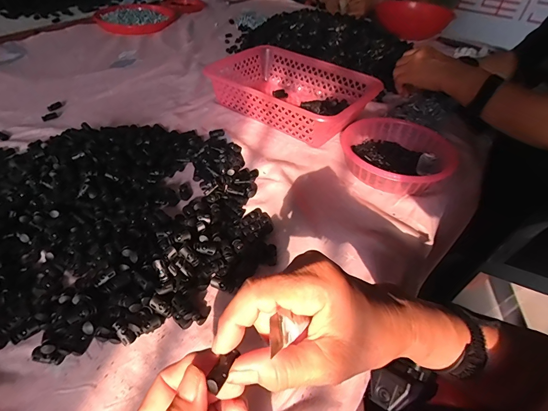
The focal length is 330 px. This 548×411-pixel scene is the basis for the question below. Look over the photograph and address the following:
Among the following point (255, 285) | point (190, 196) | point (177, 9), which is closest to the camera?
point (255, 285)

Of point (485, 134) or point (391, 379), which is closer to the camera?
point (391, 379)

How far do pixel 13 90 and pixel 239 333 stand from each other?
74.8 centimetres

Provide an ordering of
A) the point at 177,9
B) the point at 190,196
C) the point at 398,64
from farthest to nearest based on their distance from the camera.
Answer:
the point at 177,9 > the point at 398,64 > the point at 190,196

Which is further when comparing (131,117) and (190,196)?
(131,117)

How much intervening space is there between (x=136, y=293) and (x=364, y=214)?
319 mm

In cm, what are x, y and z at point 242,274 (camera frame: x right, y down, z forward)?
(-3.8, 8.1, 39.1)

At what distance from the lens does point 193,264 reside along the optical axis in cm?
38.2

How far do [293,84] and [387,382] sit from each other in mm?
622

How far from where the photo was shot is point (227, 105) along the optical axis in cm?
66.4

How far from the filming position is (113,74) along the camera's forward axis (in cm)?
73.9

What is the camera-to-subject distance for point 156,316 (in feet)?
1.117

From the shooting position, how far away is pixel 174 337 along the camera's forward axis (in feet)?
1.099

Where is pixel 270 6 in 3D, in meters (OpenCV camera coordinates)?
(-0.016, -0.731, 1.230)

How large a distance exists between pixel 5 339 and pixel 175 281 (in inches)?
6.68

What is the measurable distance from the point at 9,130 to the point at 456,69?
813 millimetres

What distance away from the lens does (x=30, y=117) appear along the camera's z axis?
0.591 m

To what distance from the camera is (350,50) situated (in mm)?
825

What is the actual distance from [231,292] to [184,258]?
67 mm

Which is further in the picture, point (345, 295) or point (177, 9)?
point (177, 9)

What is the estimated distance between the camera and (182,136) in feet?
1.875

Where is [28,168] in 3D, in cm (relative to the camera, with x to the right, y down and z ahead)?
(-32.9, -5.0, 41.7)

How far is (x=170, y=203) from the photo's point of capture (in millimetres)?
468
